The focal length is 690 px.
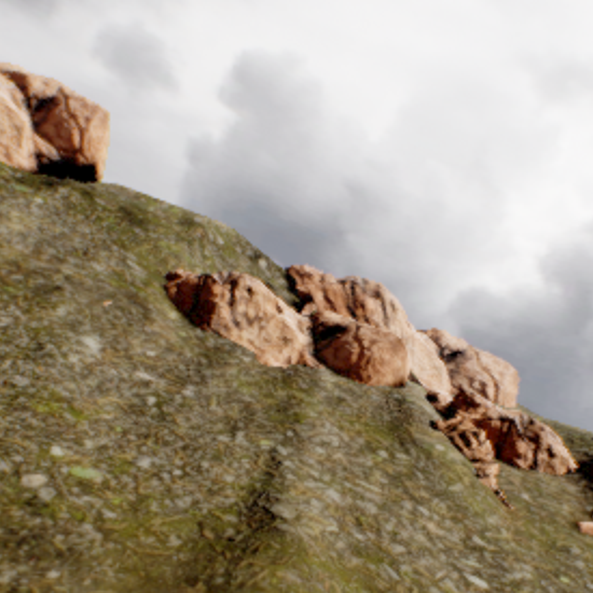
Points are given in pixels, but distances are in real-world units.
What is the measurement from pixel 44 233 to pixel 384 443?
1594 inches

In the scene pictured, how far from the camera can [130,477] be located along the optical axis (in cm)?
3889

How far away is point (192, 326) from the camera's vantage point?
2547 inches

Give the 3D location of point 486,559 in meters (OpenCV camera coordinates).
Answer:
(11.76, 16.37, 39.72)

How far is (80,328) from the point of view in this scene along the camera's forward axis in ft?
180

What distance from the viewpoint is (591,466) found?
204ft

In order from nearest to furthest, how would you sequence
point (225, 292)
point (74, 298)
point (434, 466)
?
point (434, 466), point (74, 298), point (225, 292)

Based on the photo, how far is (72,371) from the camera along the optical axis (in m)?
48.9

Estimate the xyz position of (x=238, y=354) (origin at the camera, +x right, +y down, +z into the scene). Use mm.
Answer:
(-4880, 5572, 61461)

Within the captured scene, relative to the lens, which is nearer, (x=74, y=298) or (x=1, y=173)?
(x=74, y=298)

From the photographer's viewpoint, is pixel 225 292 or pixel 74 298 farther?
pixel 225 292

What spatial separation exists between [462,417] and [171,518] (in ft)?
113

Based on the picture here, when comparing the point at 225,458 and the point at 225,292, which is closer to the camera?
the point at 225,458

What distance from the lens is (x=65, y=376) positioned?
157 feet

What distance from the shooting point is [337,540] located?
35.6m

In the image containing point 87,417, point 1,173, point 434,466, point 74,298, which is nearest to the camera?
point 87,417

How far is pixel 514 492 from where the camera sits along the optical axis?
51.6 m

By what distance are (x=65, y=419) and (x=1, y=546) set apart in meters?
12.8

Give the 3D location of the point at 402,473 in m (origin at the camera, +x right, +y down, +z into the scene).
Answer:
(7.53, 12.66, 46.86)

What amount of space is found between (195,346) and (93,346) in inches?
369

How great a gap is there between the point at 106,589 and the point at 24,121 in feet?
226

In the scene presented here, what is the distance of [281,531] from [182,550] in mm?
5173

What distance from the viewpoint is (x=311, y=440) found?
157 ft
